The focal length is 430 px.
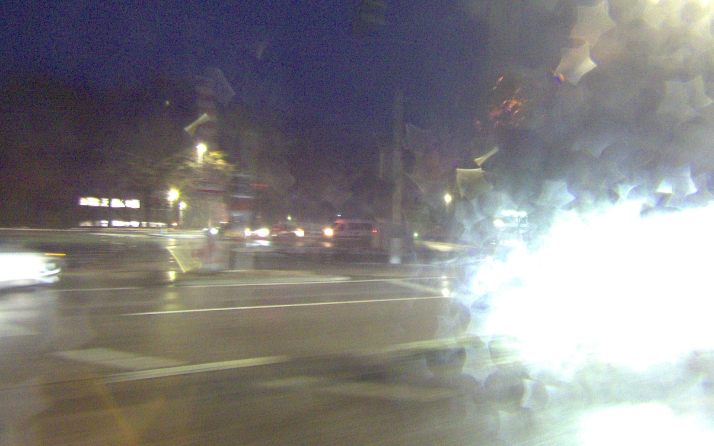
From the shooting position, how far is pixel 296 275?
487 inches

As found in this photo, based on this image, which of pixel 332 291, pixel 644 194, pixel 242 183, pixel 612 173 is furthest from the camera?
pixel 612 173

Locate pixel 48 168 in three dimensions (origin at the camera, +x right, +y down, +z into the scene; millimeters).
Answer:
(-29784, -5047, 42309)

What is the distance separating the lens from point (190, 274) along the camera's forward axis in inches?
480

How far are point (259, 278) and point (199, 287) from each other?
1832 mm

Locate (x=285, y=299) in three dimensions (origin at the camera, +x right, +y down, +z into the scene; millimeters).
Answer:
(-1453, 1502, 8735)

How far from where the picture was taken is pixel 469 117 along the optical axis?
515 centimetres

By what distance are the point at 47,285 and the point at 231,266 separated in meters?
4.28

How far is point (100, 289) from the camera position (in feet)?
30.7

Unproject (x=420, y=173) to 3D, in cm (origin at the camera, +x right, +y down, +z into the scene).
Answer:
(299, -222, 1983)

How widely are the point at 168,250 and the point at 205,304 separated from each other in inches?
70.6

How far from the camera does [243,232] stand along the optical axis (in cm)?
1223

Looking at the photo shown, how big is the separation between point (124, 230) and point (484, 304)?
36.5 meters

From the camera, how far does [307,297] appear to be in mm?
8615

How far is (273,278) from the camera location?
39.2ft

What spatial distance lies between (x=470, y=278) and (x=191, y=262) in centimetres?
941

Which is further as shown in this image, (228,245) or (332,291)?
(228,245)

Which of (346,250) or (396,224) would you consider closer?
(396,224)

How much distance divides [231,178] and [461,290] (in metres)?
8.99

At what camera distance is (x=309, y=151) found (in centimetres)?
5432

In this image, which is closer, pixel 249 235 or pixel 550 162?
pixel 249 235

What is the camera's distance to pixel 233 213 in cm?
1237

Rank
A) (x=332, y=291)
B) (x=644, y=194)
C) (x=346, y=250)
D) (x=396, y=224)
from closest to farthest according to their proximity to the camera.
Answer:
(x=332, y=291) → (x=396, y=224) → (x=346, y=250) → (x=644, y=194)
